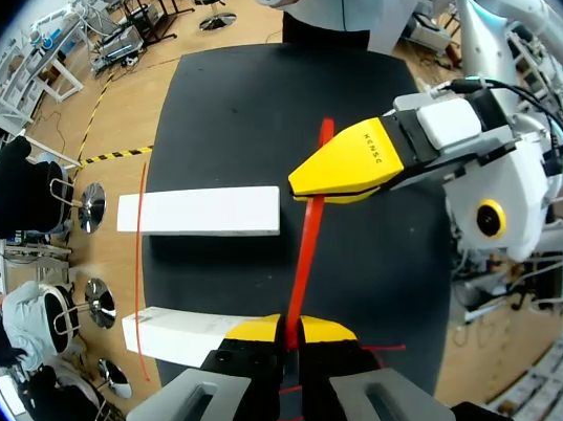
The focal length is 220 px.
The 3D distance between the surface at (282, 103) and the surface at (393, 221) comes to 354 millimetres.
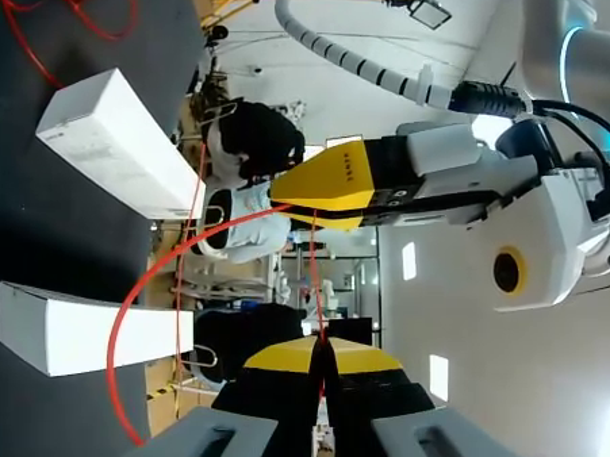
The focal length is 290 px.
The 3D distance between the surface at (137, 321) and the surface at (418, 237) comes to 4463 millimetres.
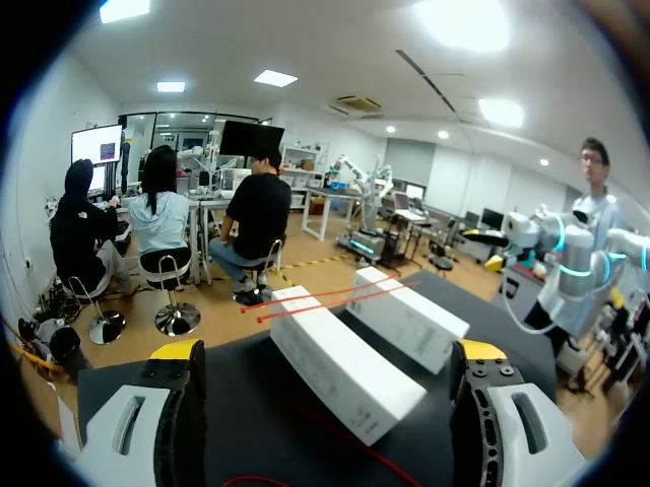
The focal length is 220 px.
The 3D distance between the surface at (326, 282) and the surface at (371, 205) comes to 1403 millimetres.
